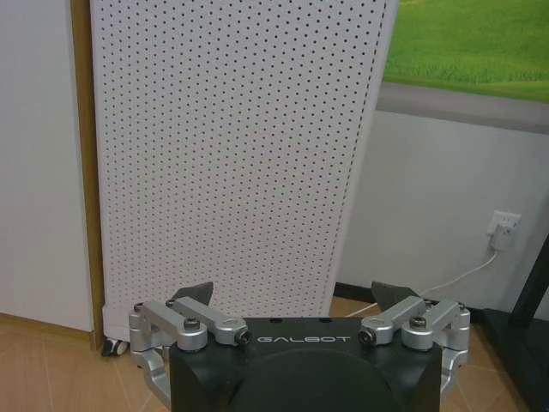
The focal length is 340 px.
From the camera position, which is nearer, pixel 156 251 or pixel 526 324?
pixel 156 251

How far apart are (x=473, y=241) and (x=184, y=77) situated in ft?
3.429

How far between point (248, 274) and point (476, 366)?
811mm

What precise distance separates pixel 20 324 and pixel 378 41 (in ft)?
3.678

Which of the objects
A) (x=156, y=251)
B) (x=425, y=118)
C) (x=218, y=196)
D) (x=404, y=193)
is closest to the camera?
(x=218, y=196)

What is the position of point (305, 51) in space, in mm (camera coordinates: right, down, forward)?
(51, -273, 580)

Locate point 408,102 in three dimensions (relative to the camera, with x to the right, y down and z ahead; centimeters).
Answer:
(40.4, -32.9, 102.4)

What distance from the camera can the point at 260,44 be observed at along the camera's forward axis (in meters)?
0.586

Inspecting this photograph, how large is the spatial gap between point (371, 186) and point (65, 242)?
892 millimetres

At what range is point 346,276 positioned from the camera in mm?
1257

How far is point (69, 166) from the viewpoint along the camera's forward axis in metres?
0.705

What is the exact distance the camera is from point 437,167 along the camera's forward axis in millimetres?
1077

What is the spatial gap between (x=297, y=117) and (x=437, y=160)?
0.653 meters

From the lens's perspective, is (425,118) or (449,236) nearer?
(425,118)

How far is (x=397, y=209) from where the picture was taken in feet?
3.748

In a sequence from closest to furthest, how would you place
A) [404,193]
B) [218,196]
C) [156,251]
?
[218,196], [156,251], [404,193]

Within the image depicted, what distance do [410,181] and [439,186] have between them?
0.094 m

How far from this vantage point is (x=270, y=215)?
691mm

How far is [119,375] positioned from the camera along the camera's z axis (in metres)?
0.830

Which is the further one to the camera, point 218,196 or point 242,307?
point 242,307

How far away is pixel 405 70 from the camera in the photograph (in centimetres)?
99.6

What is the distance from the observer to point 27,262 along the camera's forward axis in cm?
80.4

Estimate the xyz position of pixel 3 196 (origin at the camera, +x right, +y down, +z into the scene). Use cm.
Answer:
(-61.1, -3.3, 75.0)
